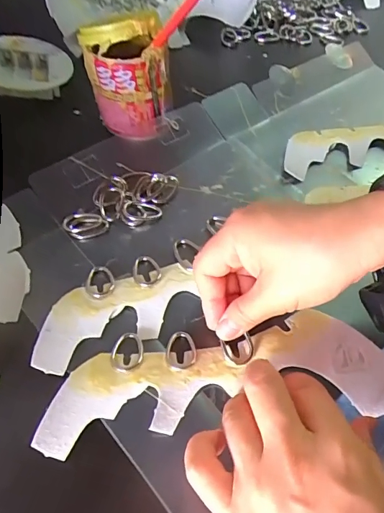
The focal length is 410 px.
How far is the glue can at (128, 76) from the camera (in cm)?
34.6
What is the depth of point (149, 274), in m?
0.291
